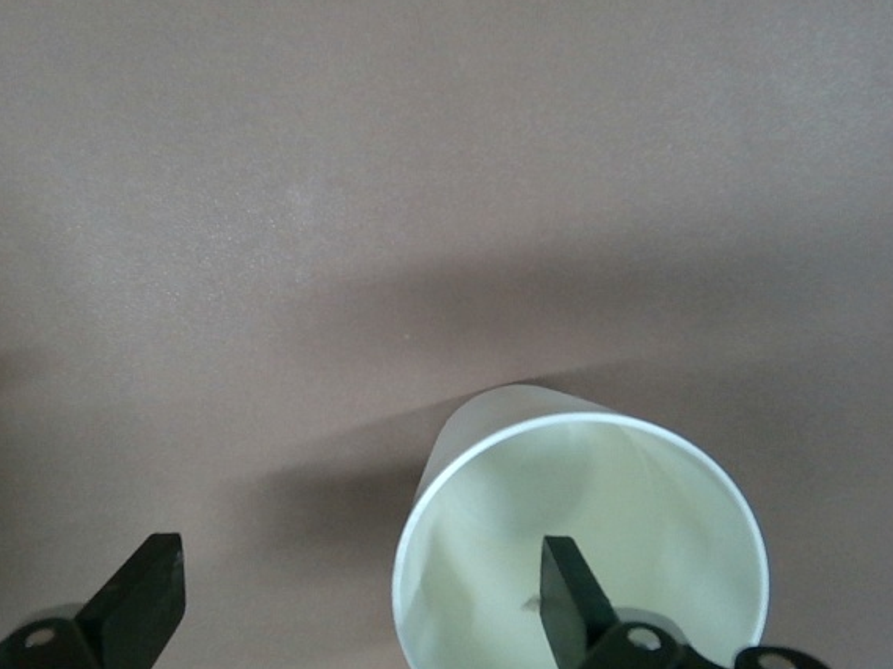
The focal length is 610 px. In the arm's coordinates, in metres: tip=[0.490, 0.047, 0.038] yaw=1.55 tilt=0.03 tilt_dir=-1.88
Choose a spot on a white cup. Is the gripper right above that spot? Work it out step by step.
White cup: at (529, 462)
Where the gripper would land: (375, 509)
Error right in the picture ≈ 0.053 m
Error up in the picture ≈ 0.017 m
Picture right, in the arm's axes = (cos(yaw), sin(yaw)) = (cos(1.55), sin(1.55)) = (0.021, 1.000)
Picture up, in the arm's axes = (-sin(yaw), cos(yaw)) = (-1.000, 0.021)
Move = error right × picture right + error up × picture up = 0.053 × (0.021, 1.000) + 0.017 × (-1.000, 0.021) = (-0.016, 0.053) m
Target = tip + move = (0.490, 0.047) + (-0.016, 0.053) = (0.474, 0.100) m
Length of the move = √((-0.016)² + 0.053²) = 0.055 m
Lined up (within 0.02 m)? 0.055 ≥ 0.02, so no
